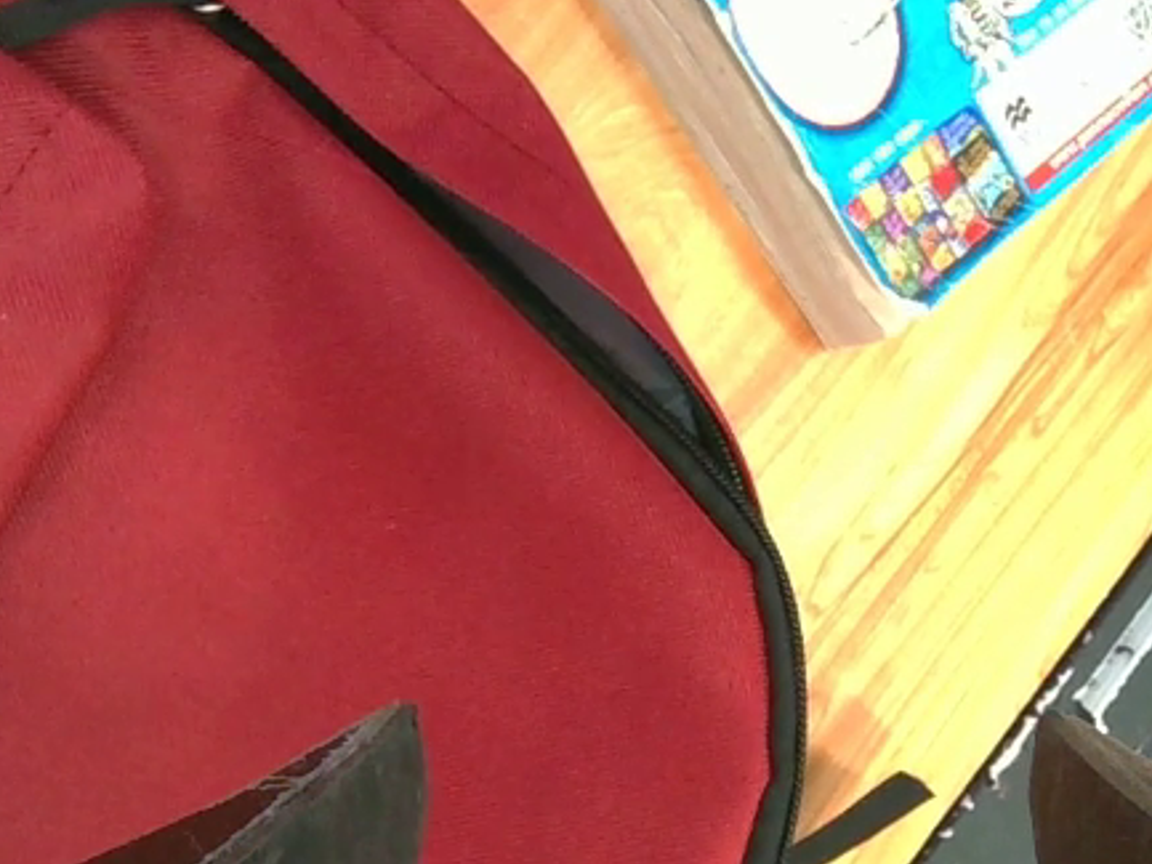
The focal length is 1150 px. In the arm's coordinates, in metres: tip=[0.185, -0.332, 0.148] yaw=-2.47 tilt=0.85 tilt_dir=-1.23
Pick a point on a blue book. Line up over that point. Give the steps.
Blue book: pixel (953, 67)
Going straight down, the gripper lands at: (594, 654)
Gap right in the image: about 0.095 m
Gap up in the image: about 0.131 m
Image right, in the arm's axes = (cos(yaw), sin(yaw)) = (cos(-2.47), sin(-2.47)) = (-0.783, -0.622)
Image up, in the arm's axes = (-sin(yaw), cos(yaw)) = (0.622, -0.783)
Move = gap right * image right + gap up * image up = 0.095 * (-0.783, -0.622) + 0.131 * (0.622, -0.783) = (0.007, -0.162) m
Goal = tip + move = (0.185, -0.332) + (0.007, -0.162) = (0.192, -0.494) m
Distance to move = sqrt(0.007^2 + (-0.162)^2) = 0.162 m
Lined up before the move (within 0.02 m)? 0.162 >= 0.02, so no
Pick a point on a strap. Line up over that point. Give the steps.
Strap: pixel (892, 801)
Going straight down, the gripper lands at: (594, 654)
Gap right in the image: about 0.087 m
Gap up in the image: about -0.048 m
Image right, in the arm's axes = (cos(yaw), sin(yaw)) = (cos(-2.47), sin(-2.47)) = (-0.783, -0.622)
Image up, in the arm's axes = (-sin(yaw), cos(yaw)) = (0.622, -0.783)
Move = gap right * image right + gap up * image up = 0.087 * (-0.783, -0.622) + (-0.048) * (0.622, -0.783) = (-0.098, -0.017) m
Goal = tip + move = (0.185, -0.332) + (-0.098, -0.017) = (0.087, -0.349) m
Distance to move = sqrt((-0.098)^2 + (-0.017)^2) = 0.099 m
Lined up before the move (within 0.02 m)? 0.099 >= 0.02, so no
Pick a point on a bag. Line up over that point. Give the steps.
Bag: pixel (155, 429)
Going straight down, the gripper lands at: (594, 654)
Gap right in the image: about -0.078 m
Gap up in the image: about 0.042 m
Image right, in the arm's axes = (cos(yaw), sin(yaw)) = (cos(-2.47), sin(-2.47)) = (-0.783, -0.622)
Image up, in the arm's axes = (-sin(yaw), cos(yaw)) = (0.622, -0.783)
Move = gap right * image right + gap up * image up = -0.078 * (-0.783, -0.622) + 0.042 * (0.622, -0.783) = (0.087, 0.016) m
Goal = tip + move = (0.185, -0.332) + (0.087, 0.016) = (0.272, -0.316) m
Distance to move = sqrt(0.087^2 + 0.016^2) = 0.088 m
Lined up before the move (within 0.02 m)? 0.088 >= 0.02, so no
